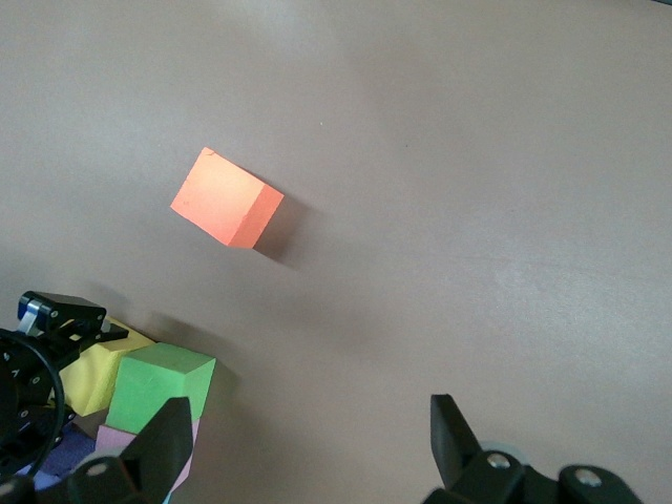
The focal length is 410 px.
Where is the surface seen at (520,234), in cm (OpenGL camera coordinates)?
(15.6, 1.6, -34.7)

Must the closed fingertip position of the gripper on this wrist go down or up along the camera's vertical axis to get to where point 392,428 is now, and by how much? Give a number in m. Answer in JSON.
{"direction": "down", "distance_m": 0.096}

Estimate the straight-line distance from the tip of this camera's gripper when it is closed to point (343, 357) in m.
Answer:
0.208

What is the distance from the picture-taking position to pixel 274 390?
1.239ft

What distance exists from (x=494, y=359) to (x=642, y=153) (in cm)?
21.1

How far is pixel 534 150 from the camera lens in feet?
1.139

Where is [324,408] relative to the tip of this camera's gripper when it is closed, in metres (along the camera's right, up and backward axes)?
(-0.002, -0.082, -0.206)

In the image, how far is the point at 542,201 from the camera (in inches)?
13.60

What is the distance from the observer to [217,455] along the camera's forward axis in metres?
0.385

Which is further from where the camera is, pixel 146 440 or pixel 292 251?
pixel 292 251

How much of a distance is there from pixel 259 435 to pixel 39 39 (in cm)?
46.8

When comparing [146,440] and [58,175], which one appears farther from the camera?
[58,175]

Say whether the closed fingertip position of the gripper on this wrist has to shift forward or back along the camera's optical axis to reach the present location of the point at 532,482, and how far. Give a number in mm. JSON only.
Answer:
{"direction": "back", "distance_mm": 63}

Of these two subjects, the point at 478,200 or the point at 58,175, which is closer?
the point at 478,200

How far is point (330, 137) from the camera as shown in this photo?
0.375 m

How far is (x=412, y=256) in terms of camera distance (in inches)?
14.22

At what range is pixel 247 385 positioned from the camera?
38.2 cm

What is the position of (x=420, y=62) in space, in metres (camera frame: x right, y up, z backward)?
(0.074, 0.172, -0.364)

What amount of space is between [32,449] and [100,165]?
10.38 inches

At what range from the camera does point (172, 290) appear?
1.300 ft

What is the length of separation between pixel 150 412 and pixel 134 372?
35 mm

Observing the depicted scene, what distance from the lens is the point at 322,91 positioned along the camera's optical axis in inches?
14.86

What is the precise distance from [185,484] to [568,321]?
38.3cm

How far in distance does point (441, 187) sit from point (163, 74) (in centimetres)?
29.6

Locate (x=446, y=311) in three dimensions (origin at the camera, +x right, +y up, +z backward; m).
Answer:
(0.095, -0.050, -0.355)

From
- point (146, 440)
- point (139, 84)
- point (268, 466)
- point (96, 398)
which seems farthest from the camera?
point (139, 84)

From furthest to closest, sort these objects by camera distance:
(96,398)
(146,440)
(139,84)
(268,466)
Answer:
1. (139,84)
2. (268,466)
3. (96,398)
4. (146,440)
